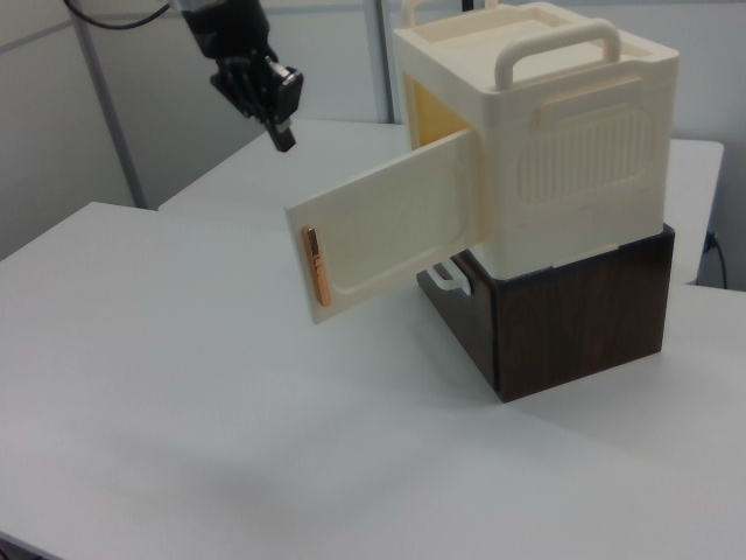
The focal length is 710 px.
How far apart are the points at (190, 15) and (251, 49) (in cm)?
6.7
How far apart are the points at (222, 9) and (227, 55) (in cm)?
4.2
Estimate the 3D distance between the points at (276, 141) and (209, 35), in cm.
14.4
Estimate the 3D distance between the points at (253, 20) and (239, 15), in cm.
1.6
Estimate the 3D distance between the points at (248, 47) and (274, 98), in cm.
7.2
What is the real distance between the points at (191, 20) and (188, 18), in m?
0.014
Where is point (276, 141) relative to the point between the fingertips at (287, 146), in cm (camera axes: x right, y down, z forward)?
-1.0, -0.2, -1.4
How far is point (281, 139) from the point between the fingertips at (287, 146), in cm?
1.9
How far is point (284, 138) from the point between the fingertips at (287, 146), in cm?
2.3
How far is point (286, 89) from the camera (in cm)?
70.9
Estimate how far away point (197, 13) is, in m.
0.701
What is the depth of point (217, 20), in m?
0.673
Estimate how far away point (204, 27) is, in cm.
68.0
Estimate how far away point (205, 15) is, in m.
0.678
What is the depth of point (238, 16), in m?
0.678
